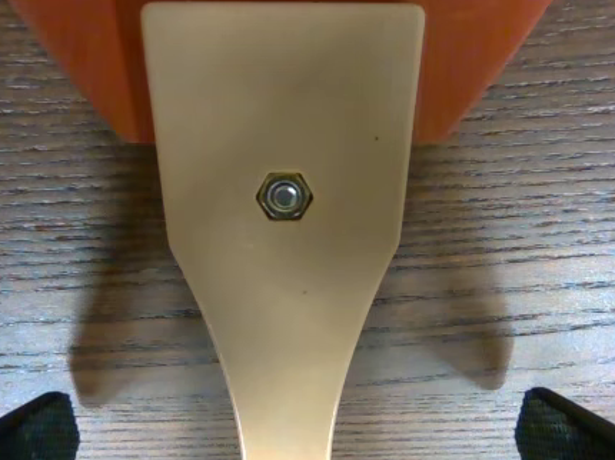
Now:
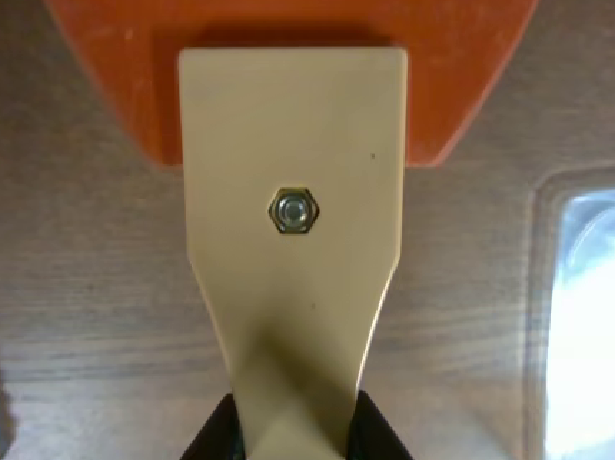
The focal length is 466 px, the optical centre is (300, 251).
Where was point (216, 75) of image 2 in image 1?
moved
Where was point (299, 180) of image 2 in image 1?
moved
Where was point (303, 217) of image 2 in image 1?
moved
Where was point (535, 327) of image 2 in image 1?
out of view
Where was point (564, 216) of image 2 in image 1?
out of view
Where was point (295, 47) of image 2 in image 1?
moved
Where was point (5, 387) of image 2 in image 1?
out of view
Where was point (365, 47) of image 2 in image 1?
moved
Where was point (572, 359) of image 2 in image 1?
out of view
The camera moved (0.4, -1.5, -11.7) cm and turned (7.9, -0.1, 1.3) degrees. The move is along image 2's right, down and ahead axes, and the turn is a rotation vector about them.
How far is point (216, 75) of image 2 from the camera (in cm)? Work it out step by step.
In image 1: it moved, so can't triangulate
Depth ~ 6.8 cm
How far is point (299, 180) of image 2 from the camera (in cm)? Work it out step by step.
In image 1: it moved, so can't triangulate
Depth ~ 7.1 cm
